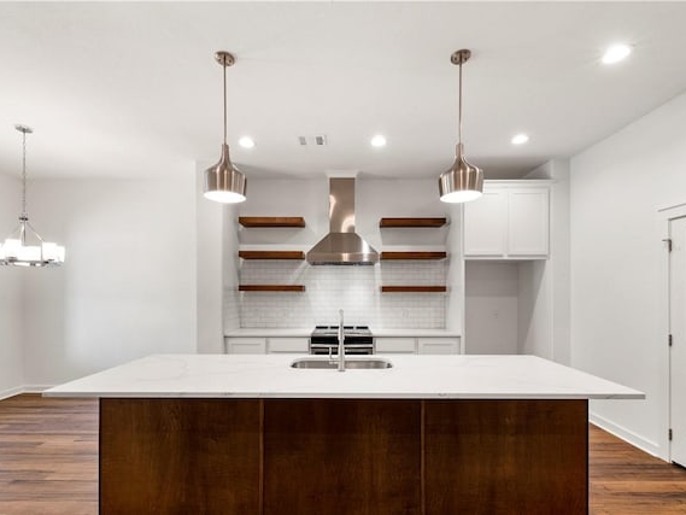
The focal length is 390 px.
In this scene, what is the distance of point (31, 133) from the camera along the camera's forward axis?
352 cm

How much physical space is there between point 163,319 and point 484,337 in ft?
13.6

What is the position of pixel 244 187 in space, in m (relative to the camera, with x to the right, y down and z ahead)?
(-0.57, -0.41, 2.24)

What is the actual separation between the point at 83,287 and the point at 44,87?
10.4 feet

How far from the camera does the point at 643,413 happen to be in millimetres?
3209

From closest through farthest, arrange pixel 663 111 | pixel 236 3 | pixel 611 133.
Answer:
pixel 236 3 < pixel 663 111 < pixel 611 133

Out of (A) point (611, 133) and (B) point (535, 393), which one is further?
(A) point (611, 133)

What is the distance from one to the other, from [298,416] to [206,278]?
263 centimetres

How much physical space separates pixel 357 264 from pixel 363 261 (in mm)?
663

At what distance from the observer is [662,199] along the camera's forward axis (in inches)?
118

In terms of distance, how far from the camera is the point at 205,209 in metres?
4.30

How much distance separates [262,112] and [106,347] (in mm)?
3925

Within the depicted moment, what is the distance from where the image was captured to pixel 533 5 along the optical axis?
1.89m

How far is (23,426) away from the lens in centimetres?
384

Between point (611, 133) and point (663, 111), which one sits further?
point (611, 133)

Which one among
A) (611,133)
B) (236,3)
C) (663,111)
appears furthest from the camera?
(611,133)

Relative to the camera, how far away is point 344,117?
3147 mm

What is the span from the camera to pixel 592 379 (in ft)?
7.09

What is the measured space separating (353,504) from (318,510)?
0.19 meters

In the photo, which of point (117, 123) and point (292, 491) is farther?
point (117, 123)

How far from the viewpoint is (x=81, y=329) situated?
16.6ft

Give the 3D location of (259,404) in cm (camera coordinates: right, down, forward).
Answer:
(-44, 78, 204)

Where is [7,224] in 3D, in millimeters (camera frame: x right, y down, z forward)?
(-4181, -405, 4818)
